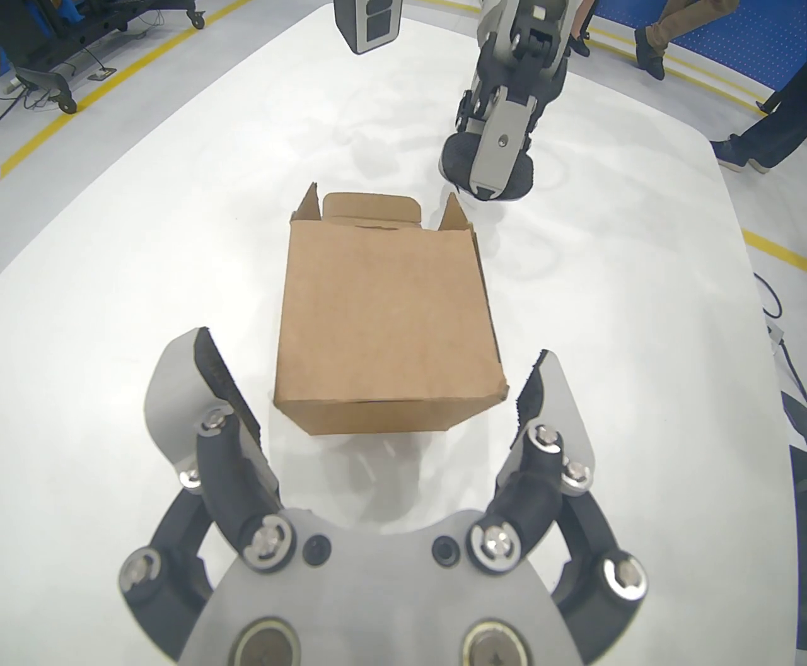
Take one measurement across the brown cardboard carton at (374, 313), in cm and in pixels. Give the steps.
True size ≈ 8.0 cm
Edge pixels: (282, 306), (491, 323)
Apparent size = √((491 − 282)² + (323 − 306)²) = 210 px
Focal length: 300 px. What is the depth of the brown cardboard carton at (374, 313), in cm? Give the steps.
Distance = focal length × true size ÷ apparent size = 300 × 8.0 ÷ 210 = 11.4 cm
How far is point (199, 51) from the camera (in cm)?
152.3
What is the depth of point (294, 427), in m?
0.169
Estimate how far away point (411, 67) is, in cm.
35.0
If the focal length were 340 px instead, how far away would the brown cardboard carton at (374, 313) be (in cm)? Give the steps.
Distance = focal length × true size ÷ apparent size = 340 × 8.0 ÷ 210 = 13.0 cm
